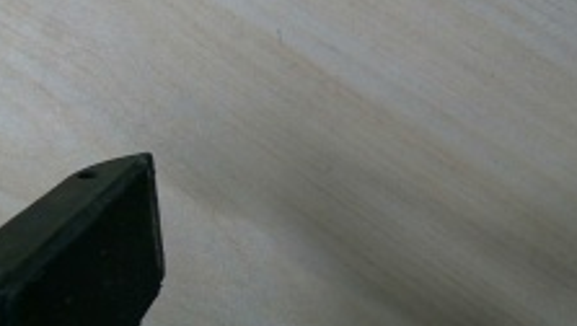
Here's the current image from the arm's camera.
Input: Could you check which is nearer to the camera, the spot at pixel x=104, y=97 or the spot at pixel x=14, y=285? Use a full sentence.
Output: Between the spot at pixel x=104, y=97 and the spot at pixel x=14, y=285, the one that comes first in depth is the spot at pixel x=14, y=285.
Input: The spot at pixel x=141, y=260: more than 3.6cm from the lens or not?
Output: Yes
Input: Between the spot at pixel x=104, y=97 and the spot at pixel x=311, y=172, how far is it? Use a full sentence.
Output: Between the spot at pixel x=311, y=172 and the spot at pixel x=104, y=97, the distance is 4.8cm.
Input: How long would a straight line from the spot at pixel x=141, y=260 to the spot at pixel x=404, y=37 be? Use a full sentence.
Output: Measured point to point, the spot at pixel x=141, y=260 and the spot at pixel x=404, y=37 are 6.6cm apart.
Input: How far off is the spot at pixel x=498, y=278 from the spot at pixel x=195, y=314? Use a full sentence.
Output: Measured in 3D, the distance from the spot at pixel x=195, y=314 to the spot at pixel x=498, y=278 is 6.7cm.
